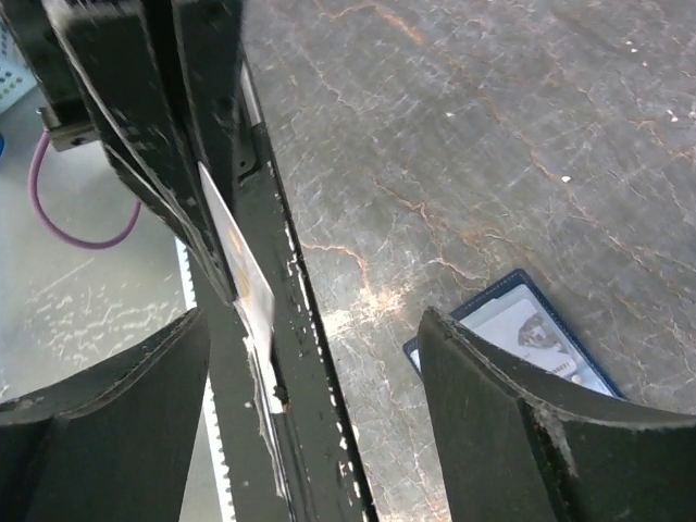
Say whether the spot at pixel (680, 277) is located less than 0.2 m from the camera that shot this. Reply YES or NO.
NO
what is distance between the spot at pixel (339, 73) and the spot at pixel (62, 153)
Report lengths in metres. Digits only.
0.403
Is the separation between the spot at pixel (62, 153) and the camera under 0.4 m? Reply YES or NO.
NO
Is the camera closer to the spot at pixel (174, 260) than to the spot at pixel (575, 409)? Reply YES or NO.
NO
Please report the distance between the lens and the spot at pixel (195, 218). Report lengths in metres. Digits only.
0.169
